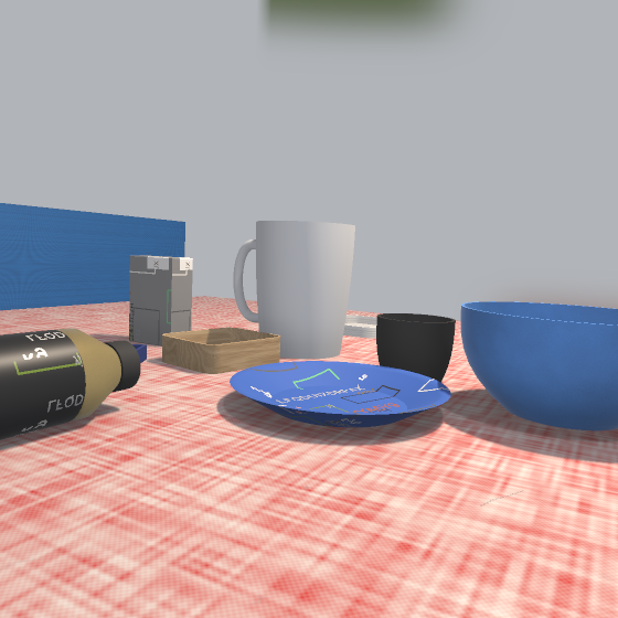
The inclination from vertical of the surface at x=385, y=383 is 59 deg.
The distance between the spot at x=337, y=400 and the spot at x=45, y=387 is 0.178 metres.
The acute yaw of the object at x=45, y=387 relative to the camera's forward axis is 32 deg.
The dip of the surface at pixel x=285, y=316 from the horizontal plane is 85 deg.
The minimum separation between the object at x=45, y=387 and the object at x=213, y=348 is 0.099 metres.
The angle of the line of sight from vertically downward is 84 deg.
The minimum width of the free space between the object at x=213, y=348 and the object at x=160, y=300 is 0.045 metres.
